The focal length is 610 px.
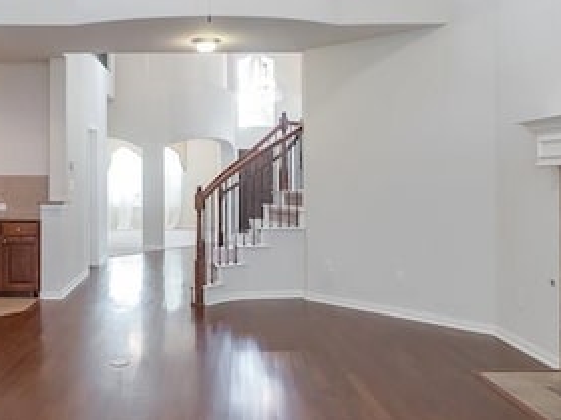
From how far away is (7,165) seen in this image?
7.04 m

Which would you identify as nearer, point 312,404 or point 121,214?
point 312,404

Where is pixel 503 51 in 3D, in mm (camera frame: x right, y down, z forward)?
(1801, -1324, 5213)

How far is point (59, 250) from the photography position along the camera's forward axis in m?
6.51

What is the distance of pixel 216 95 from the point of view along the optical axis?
11.7 m

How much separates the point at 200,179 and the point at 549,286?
1110cm

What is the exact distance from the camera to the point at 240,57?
46.5ft

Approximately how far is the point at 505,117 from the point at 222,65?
7942 millimetres

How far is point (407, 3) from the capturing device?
5.60 meters

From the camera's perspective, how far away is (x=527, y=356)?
4968 millimetres

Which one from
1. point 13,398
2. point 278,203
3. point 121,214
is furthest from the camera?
point 121,214

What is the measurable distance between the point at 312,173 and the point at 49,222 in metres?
2.91

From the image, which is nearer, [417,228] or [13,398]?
[13,398]

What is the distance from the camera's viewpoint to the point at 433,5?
5609 mm

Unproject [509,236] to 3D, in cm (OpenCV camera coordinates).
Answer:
(182, 19, 530)

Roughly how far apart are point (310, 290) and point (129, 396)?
10.7ft

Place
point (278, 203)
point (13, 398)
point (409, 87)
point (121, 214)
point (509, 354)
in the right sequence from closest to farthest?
point (13, 398), point (509, 354), point (409, 87), point (278, 203), point (121, 214)

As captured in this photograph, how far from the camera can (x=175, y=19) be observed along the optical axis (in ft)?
16.8

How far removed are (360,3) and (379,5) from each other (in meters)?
0.17

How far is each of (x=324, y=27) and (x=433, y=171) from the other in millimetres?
1657

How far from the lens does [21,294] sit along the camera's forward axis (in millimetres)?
6536

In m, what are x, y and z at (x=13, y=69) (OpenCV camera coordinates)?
(-3.26, -1.71, 6.94)
